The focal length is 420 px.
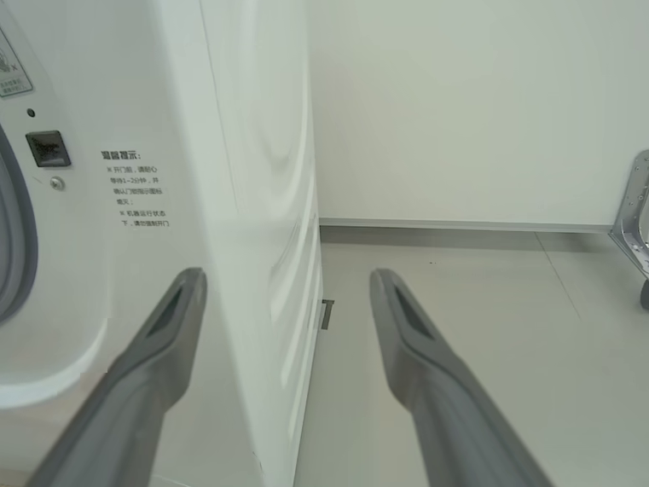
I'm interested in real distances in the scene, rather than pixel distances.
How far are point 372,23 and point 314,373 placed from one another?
0.584m

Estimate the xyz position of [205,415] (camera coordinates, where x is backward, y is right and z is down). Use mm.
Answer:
(-326, -99, 140)

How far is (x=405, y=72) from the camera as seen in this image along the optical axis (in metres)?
0.763

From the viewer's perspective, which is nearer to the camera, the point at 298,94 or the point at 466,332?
the point at 298,94

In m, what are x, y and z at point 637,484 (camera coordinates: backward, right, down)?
(-0.533, 0.385, 0.297)

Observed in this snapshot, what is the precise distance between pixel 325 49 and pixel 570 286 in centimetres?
64.6

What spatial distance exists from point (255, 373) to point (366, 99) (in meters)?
0.604

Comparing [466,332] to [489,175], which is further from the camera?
[489,175]

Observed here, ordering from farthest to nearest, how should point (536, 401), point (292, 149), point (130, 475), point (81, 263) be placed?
point (536, 401), point (292, 149), point (81, 263), point (130, 475)

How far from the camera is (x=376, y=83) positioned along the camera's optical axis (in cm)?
77.6

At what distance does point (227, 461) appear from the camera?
361 millimetres

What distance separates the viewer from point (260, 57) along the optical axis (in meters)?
0.347

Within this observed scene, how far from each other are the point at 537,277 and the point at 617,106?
32.9cm

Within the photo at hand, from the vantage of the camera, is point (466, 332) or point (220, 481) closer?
point (220, 481)

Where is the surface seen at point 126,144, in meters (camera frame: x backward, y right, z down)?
(-0.210, -0.104, -0.053)

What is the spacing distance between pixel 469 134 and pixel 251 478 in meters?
0.691

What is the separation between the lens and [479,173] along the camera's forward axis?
852 mm

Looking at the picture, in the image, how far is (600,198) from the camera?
2.842 ft

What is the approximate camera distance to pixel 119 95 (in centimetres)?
19.8

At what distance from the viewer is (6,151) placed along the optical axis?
0.778 ft

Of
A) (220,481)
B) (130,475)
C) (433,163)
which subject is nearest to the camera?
(130,475)

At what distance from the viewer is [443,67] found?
758mm

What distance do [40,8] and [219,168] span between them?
0.377 feet
